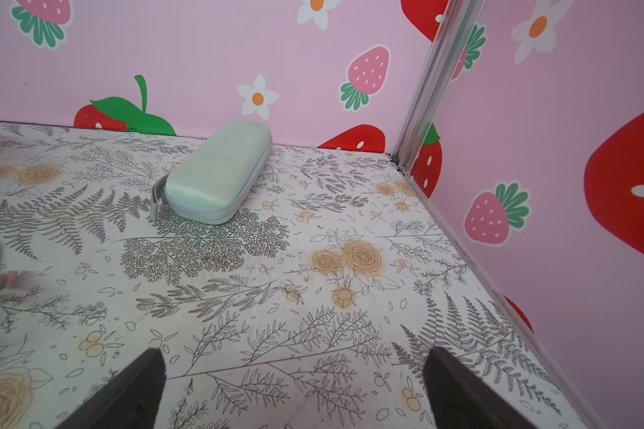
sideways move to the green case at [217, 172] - Left 3 inches
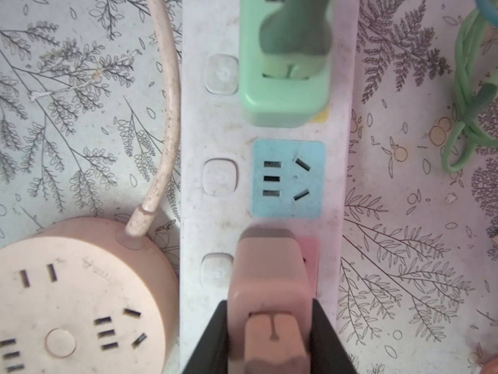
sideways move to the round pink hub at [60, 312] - Left 4 inches
